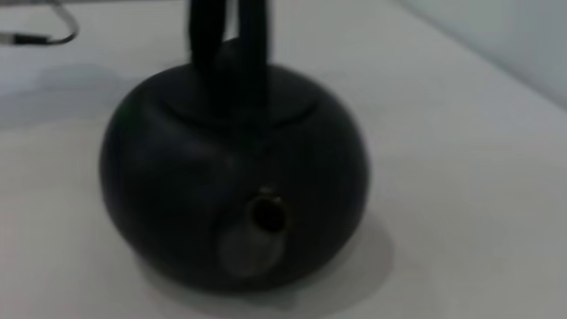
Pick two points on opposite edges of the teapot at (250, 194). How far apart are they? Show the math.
Actual size ~ 12.0 cm
Endpoints: (163, 72), (308, 275)
Size in pixels = sqrt((308 - 163)**2 + (275 - 72)**2) = 249 px
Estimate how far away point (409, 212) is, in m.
0.387
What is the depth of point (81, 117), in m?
0.468
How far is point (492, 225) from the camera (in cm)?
38.1
